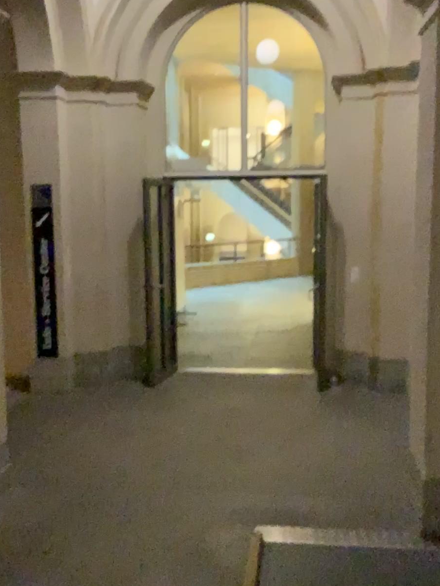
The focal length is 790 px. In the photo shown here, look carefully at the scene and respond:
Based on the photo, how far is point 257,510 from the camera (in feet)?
16.2

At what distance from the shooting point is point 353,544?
14.4ft

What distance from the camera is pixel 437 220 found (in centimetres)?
434

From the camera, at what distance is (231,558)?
4.26 meters

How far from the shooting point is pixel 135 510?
4.89m

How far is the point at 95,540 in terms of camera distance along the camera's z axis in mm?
4467

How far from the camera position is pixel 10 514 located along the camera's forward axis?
15.7ft
